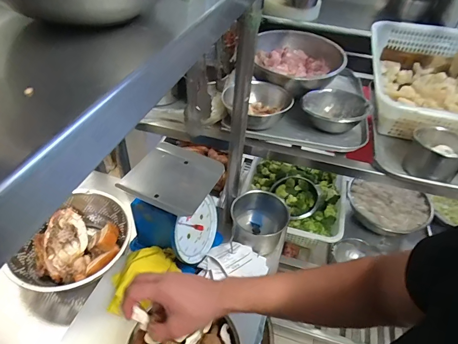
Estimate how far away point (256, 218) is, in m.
0.75
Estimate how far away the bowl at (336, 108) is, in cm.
82.1
